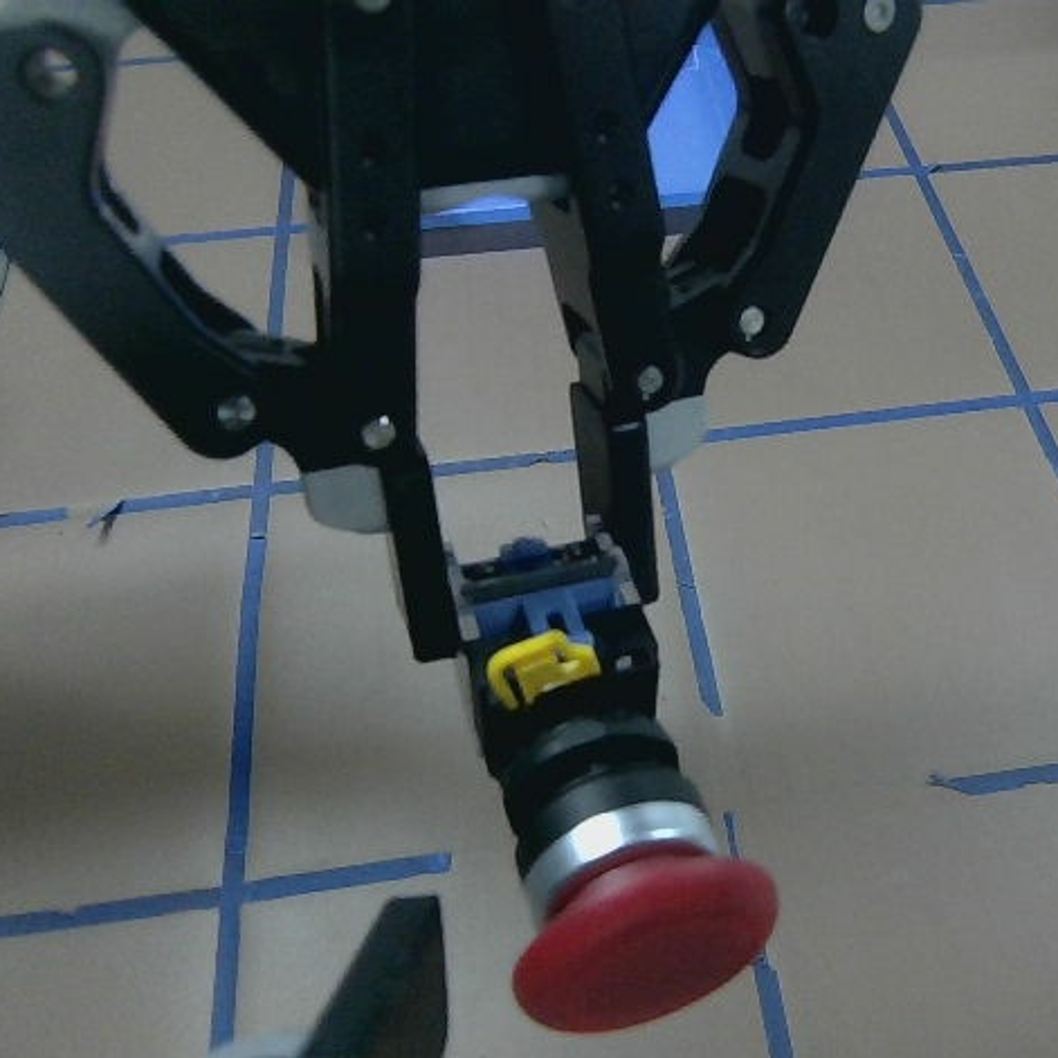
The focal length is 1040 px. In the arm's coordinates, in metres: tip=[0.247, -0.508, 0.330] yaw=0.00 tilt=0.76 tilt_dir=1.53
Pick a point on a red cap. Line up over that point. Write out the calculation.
Red cap: pixel (641, 964)
Spot straight below the gripper: (753, 928)
Error right in the picture ≈ -0.018 m
Error up in the picture ≈ -0.005 m
Picture right, in the arm's axes = (cos(yaw), sin(yaw)) = (cos(0.00), sin(0.00)) = (1.000, 0.000)
Picture up, in the arm's axes = (-sin(yaw), cos(yaw)) = (0.000, 1.000)
Move = error right × picture right + error up × picture up = -0.018 × (1.000, 0.000) + (-0.005) × (0.000, 1.000) = (-0.018, -0.005) m
New position = tip + move = (0.247, -0.508) + (-0.018, -0.005) = (0.229, -0.513) m
Length of the move = √((-0.018)² + (-0.005)²) = 0.019 m
Lined up before moving (within 0.02 m)? 0.019 < 0.02, so yes
